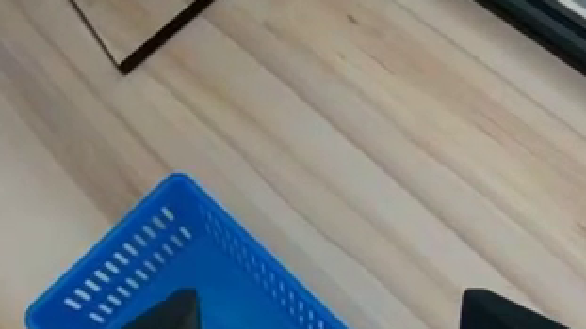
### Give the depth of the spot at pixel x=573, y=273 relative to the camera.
approx. 342 millimeters

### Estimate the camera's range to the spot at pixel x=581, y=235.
approx. 350 millimeters

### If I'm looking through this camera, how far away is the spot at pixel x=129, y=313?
approx. 359 millimeters

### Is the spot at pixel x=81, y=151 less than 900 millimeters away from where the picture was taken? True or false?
true

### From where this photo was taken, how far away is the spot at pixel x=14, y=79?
approx. 443 millimeters

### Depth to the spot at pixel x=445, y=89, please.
approx. 398 millimeters

